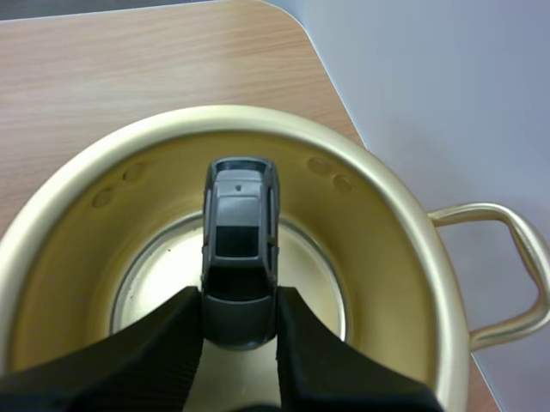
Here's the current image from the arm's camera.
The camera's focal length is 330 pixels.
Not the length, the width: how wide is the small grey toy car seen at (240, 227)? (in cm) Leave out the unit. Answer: 2.4
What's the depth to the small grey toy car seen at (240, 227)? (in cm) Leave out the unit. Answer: 10.6
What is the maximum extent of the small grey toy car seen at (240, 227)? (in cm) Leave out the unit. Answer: 6.5
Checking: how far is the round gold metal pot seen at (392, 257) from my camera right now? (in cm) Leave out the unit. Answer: 14.4
